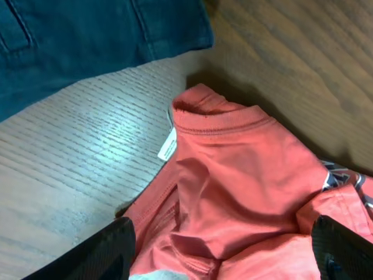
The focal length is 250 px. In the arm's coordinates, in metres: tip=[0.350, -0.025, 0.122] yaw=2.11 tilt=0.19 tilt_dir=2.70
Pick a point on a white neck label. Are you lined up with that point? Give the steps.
White neck label: pixel (166, 145)
Spot straight below the gripper: (202, 136)
Gap right in the picture ≈ -0.029 m
Gap up in the picture ≈ -0.016 m
Picture right, in the arm's axes = (cos(yaw), sin(yaw)) = (cos(2.11), sin(2.11)) = (-0.513, 0.858)
Picture up, in the arm's axes = (-sin(yaw), cos(yaw)) = (-0.858, -0.513)
Move = gap right × picture right + gap up × picture up = -0.029 × (-0.513, 0.858) + (-0.016) × (-0.858, -0.513) = (0.029, -0.017) m
Goal = tip + move = (0.350, -0.025) + (0.029, -0.017) = (0.379, -0.042) m
Distance to move = √(0.029² + (-0.017)²) = 0.034 m
Lined up (within 0.02 m)? 0.034 ≥ 0.02, so no
